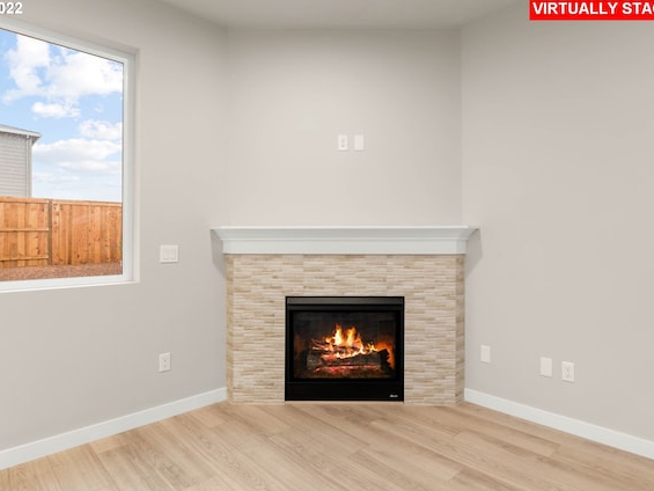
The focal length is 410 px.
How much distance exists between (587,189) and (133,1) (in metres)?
2.96

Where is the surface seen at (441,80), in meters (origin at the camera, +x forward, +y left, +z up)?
(2.99, -0.84, 1.20)

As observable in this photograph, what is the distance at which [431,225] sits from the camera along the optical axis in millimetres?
2994

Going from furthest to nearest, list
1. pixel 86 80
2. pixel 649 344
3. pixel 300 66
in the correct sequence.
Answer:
1. pixel 300 66
2. pixel 86 80
3. pixel 649 344

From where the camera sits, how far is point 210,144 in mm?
2978

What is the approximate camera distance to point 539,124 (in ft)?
8.42

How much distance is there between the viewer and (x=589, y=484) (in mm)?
1895

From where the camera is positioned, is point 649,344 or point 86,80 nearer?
point 649,344

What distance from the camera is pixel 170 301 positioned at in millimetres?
2776

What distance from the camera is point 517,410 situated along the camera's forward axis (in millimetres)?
2659

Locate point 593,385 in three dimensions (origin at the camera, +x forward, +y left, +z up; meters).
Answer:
(2.34, -1.54, -0.81)

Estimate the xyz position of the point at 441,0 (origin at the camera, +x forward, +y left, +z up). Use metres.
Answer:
(2.62, -0.73, 1.56)

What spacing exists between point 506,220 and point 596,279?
25.6 inches

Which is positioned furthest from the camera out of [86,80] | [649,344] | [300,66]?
[300,66]

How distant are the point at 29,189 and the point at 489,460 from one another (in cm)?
289

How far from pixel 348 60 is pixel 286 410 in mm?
2509

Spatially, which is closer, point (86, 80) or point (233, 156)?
point (86, 80)

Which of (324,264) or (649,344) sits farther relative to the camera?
(324,264)

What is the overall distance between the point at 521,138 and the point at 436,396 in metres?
1.84

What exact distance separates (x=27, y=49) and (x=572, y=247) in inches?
130

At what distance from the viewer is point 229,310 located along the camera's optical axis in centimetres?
301

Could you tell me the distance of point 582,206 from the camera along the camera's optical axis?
2377 mm

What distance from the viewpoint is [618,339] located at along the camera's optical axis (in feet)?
7.36
